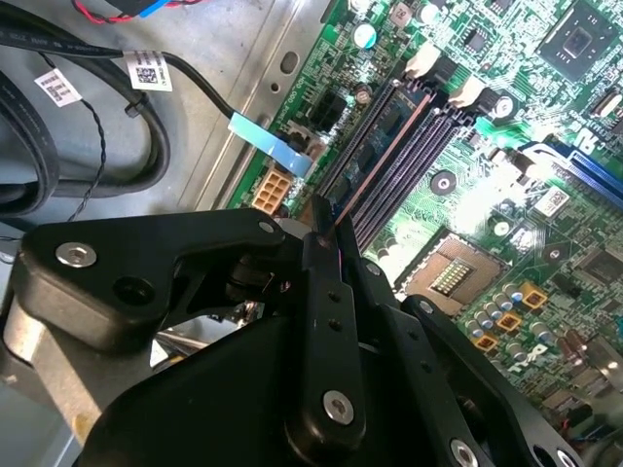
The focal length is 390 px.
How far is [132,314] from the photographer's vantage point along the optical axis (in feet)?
0.210

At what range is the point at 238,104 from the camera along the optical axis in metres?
0.170

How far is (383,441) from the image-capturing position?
0.068m

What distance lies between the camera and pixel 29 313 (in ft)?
0.214

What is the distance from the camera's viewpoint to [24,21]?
129 mm

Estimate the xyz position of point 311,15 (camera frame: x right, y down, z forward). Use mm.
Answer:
(0, -86, 151)

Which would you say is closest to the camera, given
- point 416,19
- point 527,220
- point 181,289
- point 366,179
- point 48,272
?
point 48,272

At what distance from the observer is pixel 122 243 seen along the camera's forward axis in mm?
77

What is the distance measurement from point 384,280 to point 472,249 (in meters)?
0.089

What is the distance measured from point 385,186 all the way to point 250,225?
0.081 meters

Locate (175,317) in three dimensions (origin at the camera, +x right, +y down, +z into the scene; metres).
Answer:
(-0.032, 0.020, 0.092)

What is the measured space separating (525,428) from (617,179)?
141mm

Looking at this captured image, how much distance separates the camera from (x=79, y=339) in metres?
0.065

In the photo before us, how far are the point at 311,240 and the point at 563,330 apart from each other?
18.5 cm

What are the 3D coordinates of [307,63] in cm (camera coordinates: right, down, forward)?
(-0.1, -6.7, 15.1)

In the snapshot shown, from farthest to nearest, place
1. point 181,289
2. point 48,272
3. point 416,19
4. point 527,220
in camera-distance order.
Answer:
point 527,220 > point 416,19 > point 181,289 > point 48,272

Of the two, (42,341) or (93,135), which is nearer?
(42,341)

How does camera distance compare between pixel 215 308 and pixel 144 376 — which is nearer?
pixel 144 376

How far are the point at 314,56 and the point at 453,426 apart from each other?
133 mm

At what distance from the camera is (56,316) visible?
64 mm

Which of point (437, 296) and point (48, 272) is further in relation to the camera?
point (437, 296)

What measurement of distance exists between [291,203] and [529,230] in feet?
0.386

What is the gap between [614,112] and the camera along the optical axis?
16.1 centimetres
